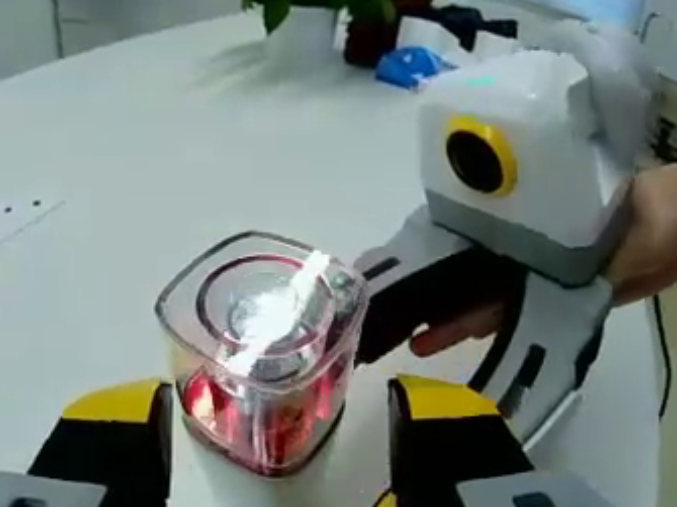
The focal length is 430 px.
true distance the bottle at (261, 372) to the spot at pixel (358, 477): 169 millimetres
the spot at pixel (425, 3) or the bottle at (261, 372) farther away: the spot at pixel (425, 3)
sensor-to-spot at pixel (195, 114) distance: 555 millimetres
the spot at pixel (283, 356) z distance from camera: 84 millimetres
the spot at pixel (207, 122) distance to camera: 540 millimetres
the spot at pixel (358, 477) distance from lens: 213 millimetres
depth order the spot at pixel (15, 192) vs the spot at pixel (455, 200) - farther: the spot at pixel (15, 192)
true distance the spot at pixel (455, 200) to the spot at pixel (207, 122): 474 millimetres
